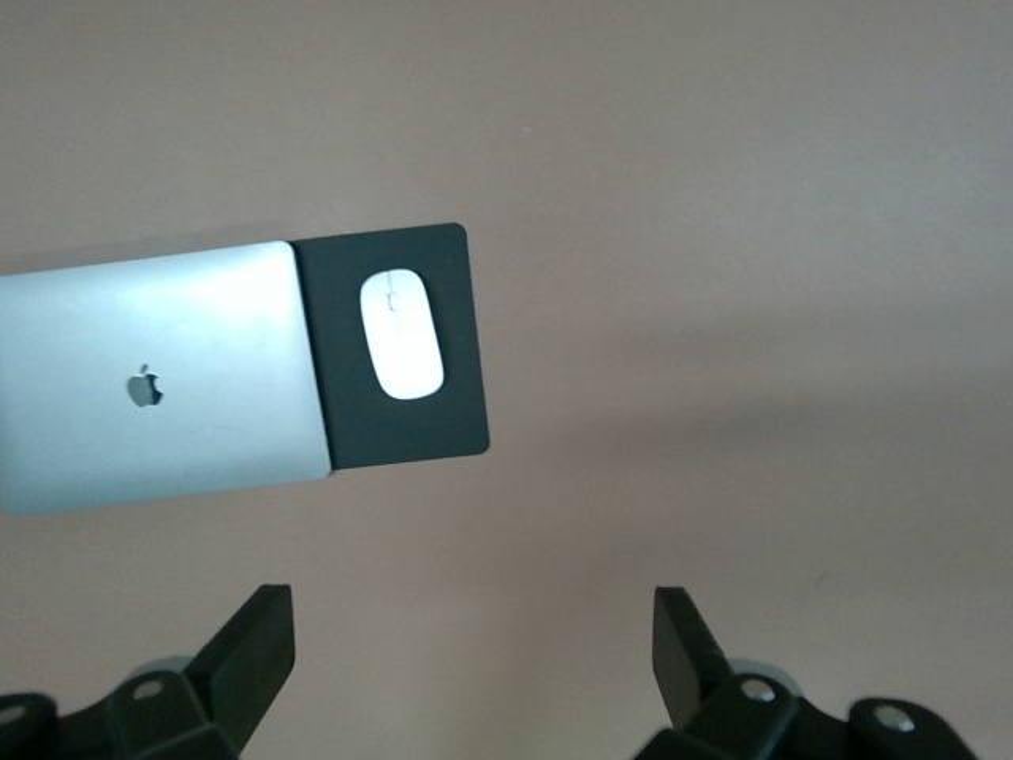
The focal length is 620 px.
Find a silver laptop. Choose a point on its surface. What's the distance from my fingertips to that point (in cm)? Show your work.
Where the fingertips would meet: pixel (473, 619), depth ≈ 16.4 cm
Silver laptop: pixel (155, 376), depth ≈ 53.6 cm
Ahead = object depth - fingertip depth = 53.6 - 16.4 = 37.2 cm
Right of the fingertips ≈ -30.3 cm
Down from the fingertips ≈ -7.2 cm
Total distance = √(ahead² + right² + down²) = √(37.2² + (-30.3)² + (-7.2)²) = 48.5 cm
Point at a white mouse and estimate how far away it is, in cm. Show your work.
Pixel: (402, 344)
Edge pixels: (386, 270), (414, 397)
Size in pixels = √((414 - 386)² + (397 - 270)²) = 130 px
True size ≈ 11.3 cm
Depth = focal length · true size / size in pixels = 620 · 11.3 / 130 = 53.9 cm
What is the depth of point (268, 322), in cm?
53.2
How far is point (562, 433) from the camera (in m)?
0.567
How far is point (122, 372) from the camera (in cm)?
53.5
